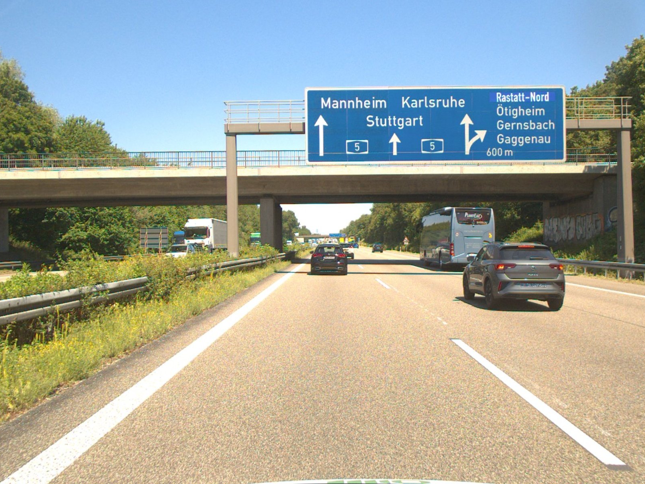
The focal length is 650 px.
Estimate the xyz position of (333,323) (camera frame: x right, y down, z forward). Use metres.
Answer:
(0.22, 1.48, 12.47)

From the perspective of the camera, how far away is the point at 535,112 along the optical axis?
108 ft

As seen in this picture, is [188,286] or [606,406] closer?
[606,406]

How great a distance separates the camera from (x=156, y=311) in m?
12.3

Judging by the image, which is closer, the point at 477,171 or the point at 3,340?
the point at 3,340

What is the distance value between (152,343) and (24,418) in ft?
14.0

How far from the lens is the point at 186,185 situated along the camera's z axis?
159 ft

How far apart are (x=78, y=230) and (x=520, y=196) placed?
5216cm

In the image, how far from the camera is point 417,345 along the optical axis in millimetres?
9867

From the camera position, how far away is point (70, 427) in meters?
5.49

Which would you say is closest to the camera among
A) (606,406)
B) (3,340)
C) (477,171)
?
(606,406)

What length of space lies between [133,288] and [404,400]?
8.41 meters

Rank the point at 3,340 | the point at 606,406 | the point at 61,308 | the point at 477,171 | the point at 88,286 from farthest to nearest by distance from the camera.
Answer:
1. the point at 477,171
2. the point at 88,286
3. the point at 61,308
4. the point at 3,340
5. the point at 606,406

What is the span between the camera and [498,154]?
3108cm

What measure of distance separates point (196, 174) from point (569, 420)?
42231 mm

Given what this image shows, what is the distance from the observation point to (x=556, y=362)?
333 inches

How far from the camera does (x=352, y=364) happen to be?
829cm

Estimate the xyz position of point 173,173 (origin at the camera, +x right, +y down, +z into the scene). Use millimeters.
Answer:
(-10389, -4579, 45982)

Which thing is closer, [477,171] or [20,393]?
[20,393]

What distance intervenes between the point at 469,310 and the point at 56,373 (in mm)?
9954

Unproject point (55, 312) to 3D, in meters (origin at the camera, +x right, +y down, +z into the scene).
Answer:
(-3.93, 0.99, 9.75)

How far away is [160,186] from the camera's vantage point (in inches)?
1914

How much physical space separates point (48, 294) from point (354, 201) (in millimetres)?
47874
